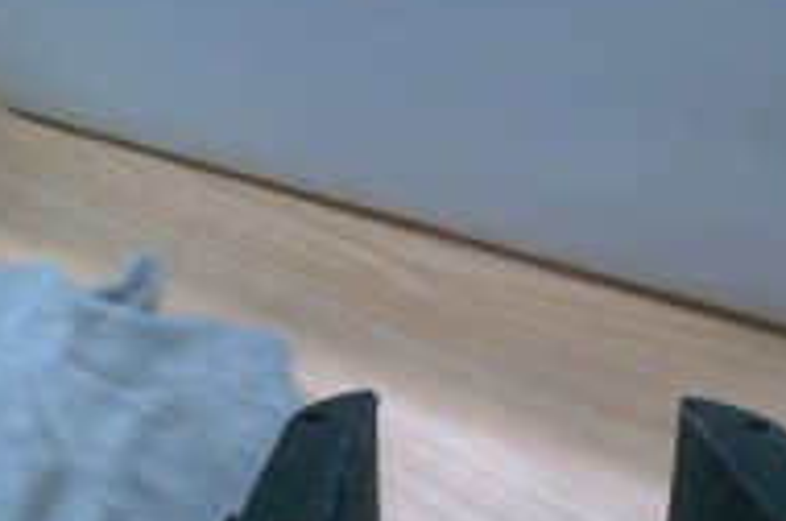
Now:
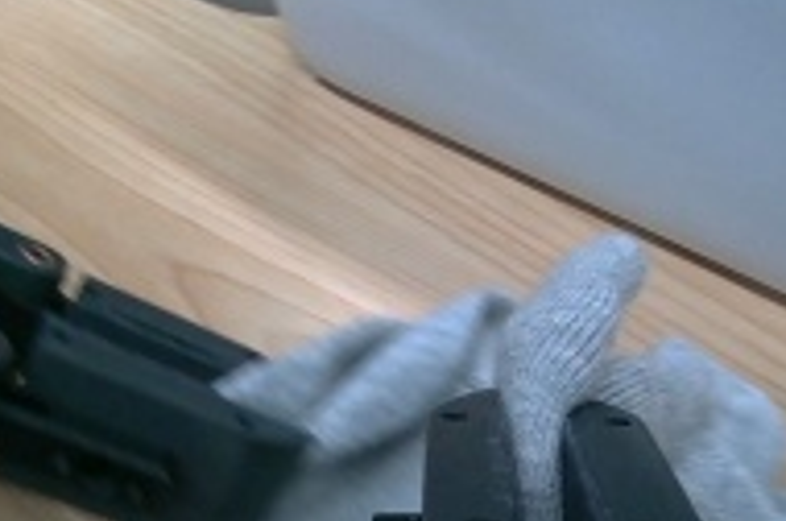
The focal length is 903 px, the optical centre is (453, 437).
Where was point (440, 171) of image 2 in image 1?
[90, 158]
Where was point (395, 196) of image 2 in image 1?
[49, 180]
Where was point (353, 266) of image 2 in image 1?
[4, 234]
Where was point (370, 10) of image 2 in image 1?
[2, 33]
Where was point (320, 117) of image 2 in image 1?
[2, 134]
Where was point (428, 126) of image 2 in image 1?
[79, 124]
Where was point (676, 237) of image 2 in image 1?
[255, 172]
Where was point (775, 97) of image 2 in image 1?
[239, 28]
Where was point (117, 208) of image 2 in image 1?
out of view
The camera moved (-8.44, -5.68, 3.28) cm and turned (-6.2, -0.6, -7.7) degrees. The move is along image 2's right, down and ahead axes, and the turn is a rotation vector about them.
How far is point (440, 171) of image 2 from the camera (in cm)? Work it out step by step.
Same point in image 1: (90, 158)
Lens distortion: small
With the camera's turn undone = (90, 158) rotated by (6.2, 0.6, 7.7) degrees = (134, 0)
Shift in x = 134 - 440 = -306 px
Pixels from centre = 134 - 453 = -319 px
Depth = (focal length · move right - pixels from centre · move ahead) / shift = (903 · (-8.44) - (-319) · 3.28) / (-306) = (-7621.32 - (-1046.32)) / (-306) = -6575 / (-306) = 21.5 cm
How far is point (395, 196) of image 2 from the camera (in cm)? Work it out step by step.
Same point in image 1: (49, 180)
Lens distortion: small
With the camera's turn undone = (49, 180) rotated by (6.2, 0.6, 7.7) degrees = (90, 18)
Shift in x = 90 - 395 = -305 px
Pixels from centre = 90 - 453 = -363 px
Depth = (focal length · move right - pixels from centre · move ahead) / shift = (903 · (-8.44) - (-363) · 3.28) / (-305) = (-7621.32 - (-1190.64)) / (-305) = -6430.68 / (-305) = 21.1 cm
